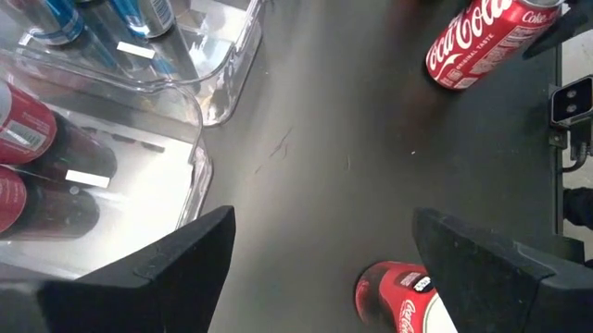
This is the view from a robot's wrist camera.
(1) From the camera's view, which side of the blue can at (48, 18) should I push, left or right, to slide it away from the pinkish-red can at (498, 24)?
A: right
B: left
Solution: A
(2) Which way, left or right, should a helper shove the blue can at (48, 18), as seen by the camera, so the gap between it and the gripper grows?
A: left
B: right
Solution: A
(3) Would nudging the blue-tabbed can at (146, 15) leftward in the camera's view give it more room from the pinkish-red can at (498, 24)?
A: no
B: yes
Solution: B
